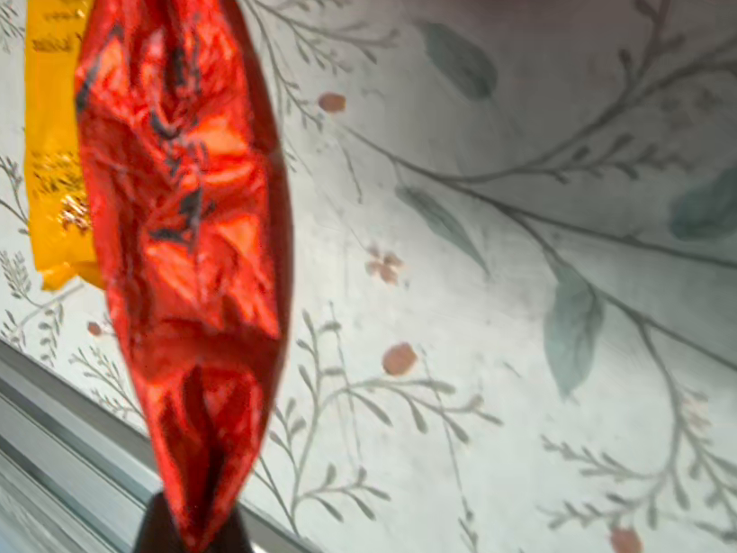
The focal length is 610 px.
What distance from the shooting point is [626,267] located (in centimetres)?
16.0

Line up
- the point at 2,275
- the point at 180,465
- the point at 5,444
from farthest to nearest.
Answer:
the point at 5,444 > the point at 2,275 > the point at 180,465

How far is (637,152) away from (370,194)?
0.063 meters

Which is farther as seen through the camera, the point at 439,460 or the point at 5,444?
the point at 5,444

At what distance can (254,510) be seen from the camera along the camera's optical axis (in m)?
0.222

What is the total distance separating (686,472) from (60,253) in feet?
0.575

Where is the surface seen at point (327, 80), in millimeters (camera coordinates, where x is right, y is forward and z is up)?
(-12, 175, 53)

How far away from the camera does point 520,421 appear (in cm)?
17.8

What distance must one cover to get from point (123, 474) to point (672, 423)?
0.193 metres

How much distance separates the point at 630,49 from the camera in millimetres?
148

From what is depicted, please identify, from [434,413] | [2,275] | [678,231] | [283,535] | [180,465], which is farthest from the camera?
[2,275]

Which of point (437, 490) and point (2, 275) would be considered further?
point (2, 275)

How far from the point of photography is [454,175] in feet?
0.554

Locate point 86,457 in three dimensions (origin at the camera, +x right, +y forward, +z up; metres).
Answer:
(-0.124, 0.258, -0.075)

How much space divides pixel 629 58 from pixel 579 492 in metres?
0.097

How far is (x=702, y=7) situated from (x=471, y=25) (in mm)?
45

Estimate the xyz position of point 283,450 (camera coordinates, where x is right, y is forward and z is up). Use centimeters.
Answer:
(-3.0, 21.1, -5.3)

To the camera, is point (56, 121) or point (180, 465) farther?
point (56, 121)

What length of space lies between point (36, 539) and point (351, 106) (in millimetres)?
250

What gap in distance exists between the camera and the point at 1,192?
0.246m

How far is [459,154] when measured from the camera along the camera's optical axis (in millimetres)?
167

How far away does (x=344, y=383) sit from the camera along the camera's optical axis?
0.196m

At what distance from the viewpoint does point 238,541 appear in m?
0.084
